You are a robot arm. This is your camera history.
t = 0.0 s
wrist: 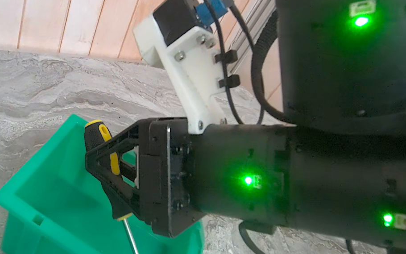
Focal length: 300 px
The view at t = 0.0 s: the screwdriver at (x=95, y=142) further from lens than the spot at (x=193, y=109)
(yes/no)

yes

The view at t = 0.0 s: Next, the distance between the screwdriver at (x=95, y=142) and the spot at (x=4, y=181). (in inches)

approximately 4.7 inches

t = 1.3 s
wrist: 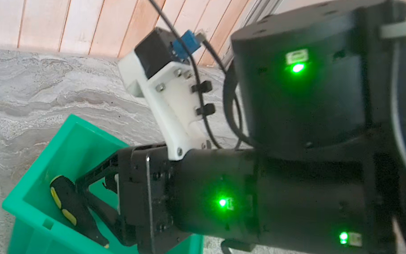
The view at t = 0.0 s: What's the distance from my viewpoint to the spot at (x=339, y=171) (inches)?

approximately 6.4 inches

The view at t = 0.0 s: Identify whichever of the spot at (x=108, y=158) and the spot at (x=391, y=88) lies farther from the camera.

the spot at (x=108, y=158)

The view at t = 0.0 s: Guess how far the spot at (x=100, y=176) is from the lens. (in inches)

approximately 9.2 inches

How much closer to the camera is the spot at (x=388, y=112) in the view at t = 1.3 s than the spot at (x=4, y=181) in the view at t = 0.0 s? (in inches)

4.5 inches

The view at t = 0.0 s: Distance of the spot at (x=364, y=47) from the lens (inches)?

approximately 5.1 inches

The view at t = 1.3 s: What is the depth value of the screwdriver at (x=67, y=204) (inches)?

approximately 10.4 inches

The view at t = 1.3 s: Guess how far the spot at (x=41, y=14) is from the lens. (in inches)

approximately 17.4 inches

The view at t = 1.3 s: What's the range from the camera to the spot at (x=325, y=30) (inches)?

approximately 5.4 inches

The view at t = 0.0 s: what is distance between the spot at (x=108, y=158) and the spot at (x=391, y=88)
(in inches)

approximately 7.1 inches

